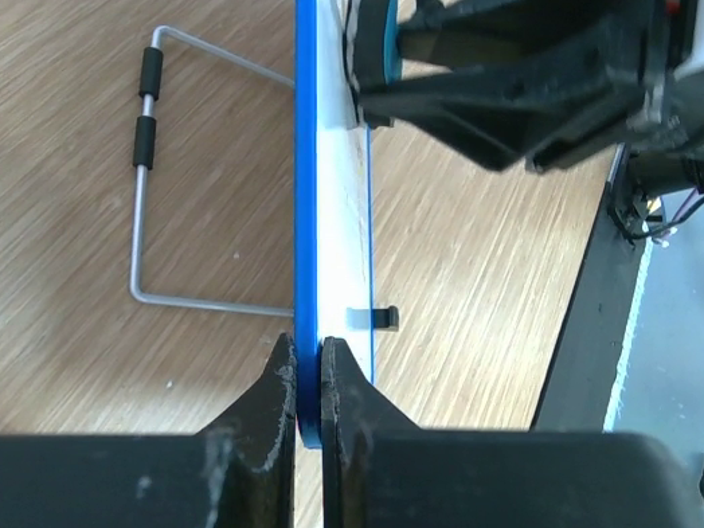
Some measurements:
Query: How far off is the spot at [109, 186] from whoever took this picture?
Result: 26.2 cm
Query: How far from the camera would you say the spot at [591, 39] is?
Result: 18.5 cm
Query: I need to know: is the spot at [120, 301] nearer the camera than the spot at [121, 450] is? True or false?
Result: false
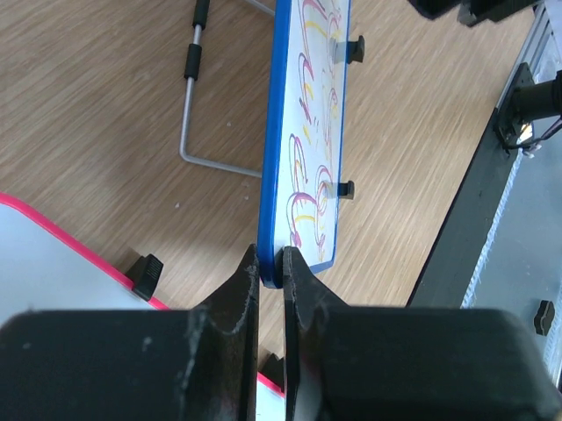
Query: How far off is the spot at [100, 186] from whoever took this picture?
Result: 23.0 cm
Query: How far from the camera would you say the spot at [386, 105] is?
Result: 41.6 cm
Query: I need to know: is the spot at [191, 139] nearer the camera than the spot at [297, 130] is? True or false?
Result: false
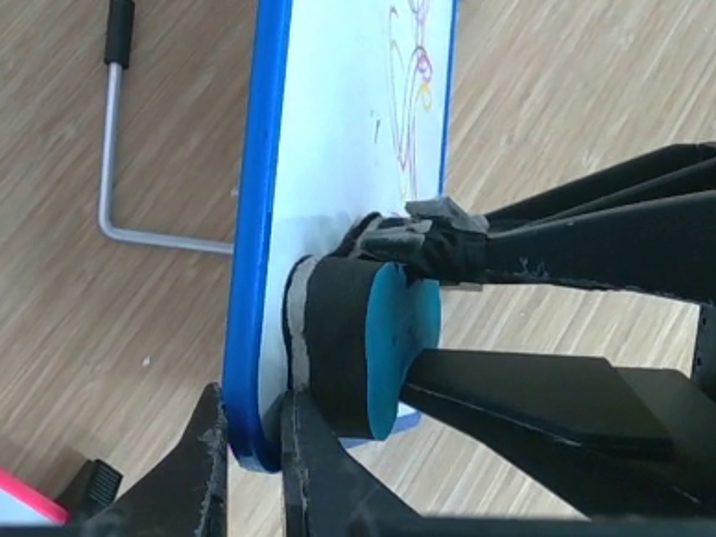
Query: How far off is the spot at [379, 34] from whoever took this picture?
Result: 18.8 cm
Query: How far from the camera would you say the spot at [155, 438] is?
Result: 28.6 cm
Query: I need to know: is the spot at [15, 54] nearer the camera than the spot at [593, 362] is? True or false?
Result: false
